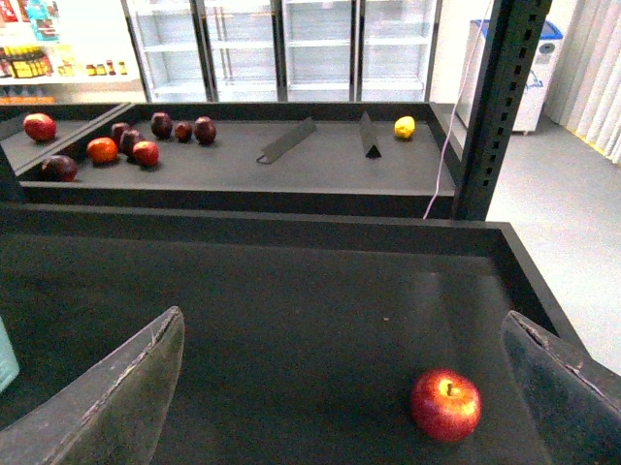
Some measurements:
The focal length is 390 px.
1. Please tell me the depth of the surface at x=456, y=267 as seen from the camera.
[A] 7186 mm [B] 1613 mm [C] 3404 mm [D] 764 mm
D
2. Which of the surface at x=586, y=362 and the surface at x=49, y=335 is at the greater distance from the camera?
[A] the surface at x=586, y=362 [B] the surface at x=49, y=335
B
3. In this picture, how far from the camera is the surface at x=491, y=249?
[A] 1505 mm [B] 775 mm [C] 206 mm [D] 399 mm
B
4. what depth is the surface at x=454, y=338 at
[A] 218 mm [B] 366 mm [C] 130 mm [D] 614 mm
D
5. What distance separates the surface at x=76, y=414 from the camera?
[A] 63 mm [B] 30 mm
A
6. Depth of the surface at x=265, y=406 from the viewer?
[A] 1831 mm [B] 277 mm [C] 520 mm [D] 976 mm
C
